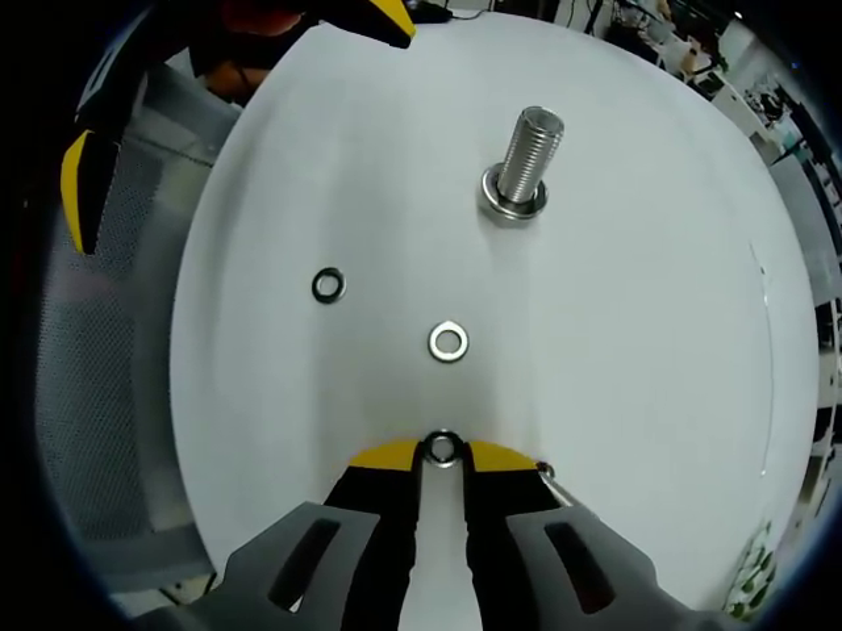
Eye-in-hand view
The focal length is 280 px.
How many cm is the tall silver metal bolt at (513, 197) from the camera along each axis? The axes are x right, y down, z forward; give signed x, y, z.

(4.1, -6.1, 12.4)

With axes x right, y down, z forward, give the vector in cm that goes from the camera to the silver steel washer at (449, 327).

(0.9, 0.3, 13.2)

